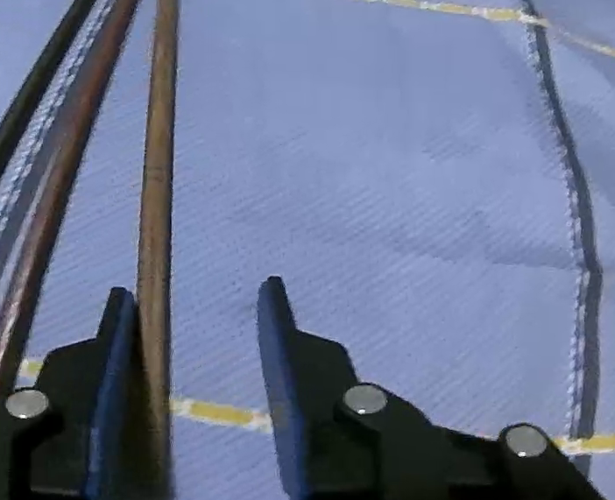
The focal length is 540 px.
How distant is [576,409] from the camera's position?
126 mm

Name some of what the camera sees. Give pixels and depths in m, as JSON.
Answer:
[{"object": "reddish-brown chopstick", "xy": [85, 107], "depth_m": 0.148}, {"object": "black chopstick", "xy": [14, 133], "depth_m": 0.141}]

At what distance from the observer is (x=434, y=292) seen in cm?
13.6

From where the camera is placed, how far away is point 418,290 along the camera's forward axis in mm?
135

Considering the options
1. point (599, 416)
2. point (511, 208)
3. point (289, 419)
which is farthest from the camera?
point (511, 208)

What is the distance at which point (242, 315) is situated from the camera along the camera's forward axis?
0.13 m

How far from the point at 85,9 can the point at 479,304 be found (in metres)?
0.16

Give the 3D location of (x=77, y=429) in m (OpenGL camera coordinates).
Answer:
(-0.033, -0.028, -0.072)

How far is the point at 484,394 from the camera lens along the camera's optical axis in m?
0.13

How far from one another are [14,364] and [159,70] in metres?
0.10

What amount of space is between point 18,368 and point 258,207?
2.90 inches

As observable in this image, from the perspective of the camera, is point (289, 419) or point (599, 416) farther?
point (599, 416)

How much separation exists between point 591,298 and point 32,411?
139mm

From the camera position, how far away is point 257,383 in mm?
121

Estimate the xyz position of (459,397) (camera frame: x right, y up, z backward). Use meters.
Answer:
(0.038, -0.036, -0.125)

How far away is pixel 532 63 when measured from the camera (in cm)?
17.9

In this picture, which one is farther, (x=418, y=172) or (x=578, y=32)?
(x=578, y=32)

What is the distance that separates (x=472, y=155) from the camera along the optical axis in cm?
15.6
